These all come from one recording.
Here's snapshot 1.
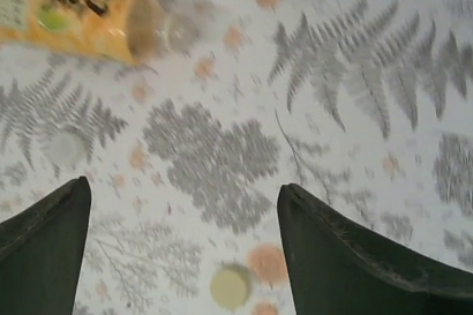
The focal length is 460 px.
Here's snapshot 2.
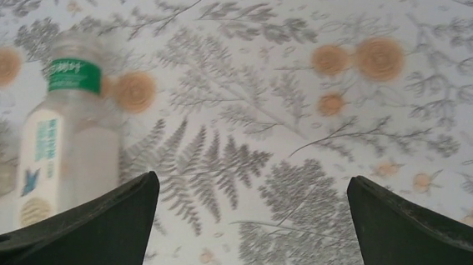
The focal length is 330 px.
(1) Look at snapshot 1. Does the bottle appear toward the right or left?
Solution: left
